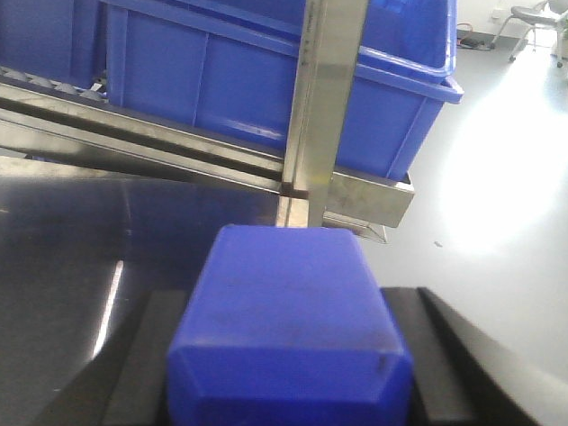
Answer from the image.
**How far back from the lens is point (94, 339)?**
Estimated at 371 mm.

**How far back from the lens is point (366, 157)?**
Estimated at 630 mm.

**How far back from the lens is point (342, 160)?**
Estimated at 635 mm.

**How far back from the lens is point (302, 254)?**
Estimated at 121 mm.

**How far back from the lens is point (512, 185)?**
Estimated at 2223 mm.

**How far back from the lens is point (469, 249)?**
Estimated at 1753 mm.

